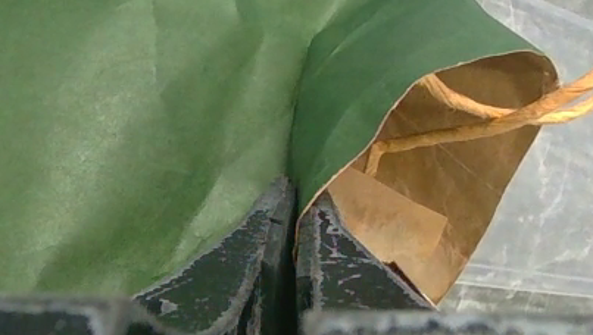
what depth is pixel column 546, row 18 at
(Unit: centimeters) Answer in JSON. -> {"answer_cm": 55.1}
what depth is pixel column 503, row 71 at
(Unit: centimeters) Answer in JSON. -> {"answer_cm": 16.9}
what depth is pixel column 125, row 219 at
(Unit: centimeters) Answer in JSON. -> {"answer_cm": 20.1}
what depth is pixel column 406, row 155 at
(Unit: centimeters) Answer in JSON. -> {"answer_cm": 19.0}
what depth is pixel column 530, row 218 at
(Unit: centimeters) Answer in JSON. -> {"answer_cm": 46.5}
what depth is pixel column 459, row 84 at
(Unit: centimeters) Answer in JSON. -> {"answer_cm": 17.3}
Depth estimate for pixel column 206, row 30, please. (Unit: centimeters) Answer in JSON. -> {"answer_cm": 20.2}
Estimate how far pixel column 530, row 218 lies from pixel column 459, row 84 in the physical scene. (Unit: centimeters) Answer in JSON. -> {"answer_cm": 32.4}
